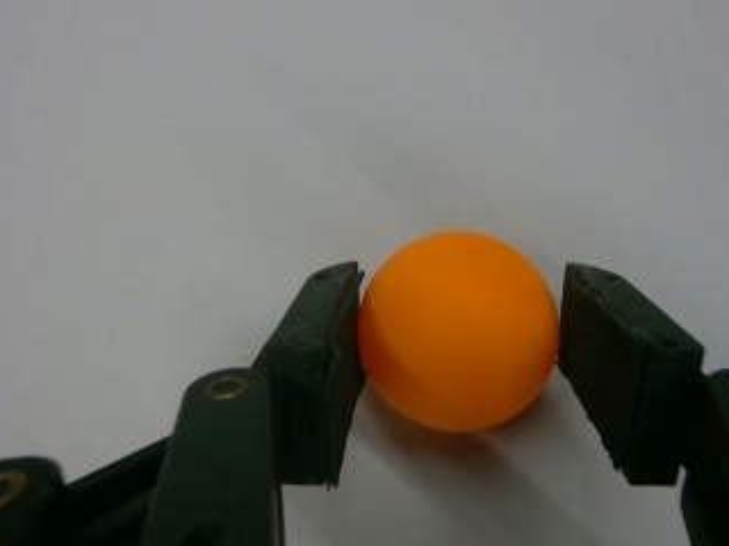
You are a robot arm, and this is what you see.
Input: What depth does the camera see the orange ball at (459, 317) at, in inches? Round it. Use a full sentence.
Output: The z-distance from the camera to the orange ball at (459, 317) is 3 inches.
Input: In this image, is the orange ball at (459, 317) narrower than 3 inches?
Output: Yes
